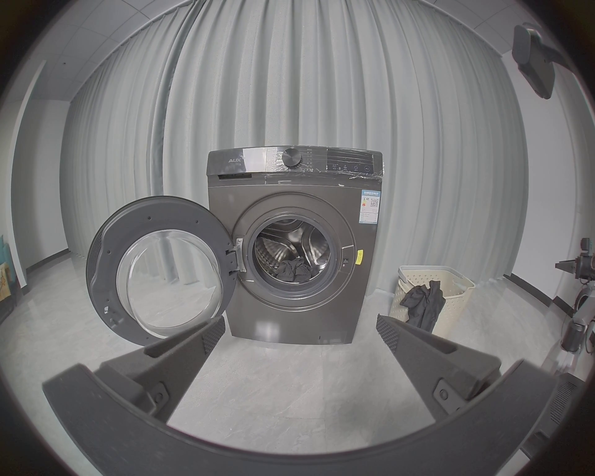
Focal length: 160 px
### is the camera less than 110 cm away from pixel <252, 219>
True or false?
True.

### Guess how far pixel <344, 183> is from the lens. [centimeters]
48.6 cm.

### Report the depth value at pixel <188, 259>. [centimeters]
106.7 cm.

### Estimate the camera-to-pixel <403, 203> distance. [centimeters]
92.6 cm.

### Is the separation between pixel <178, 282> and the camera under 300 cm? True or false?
True.

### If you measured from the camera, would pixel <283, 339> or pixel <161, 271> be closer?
Pixel <283, 339>.

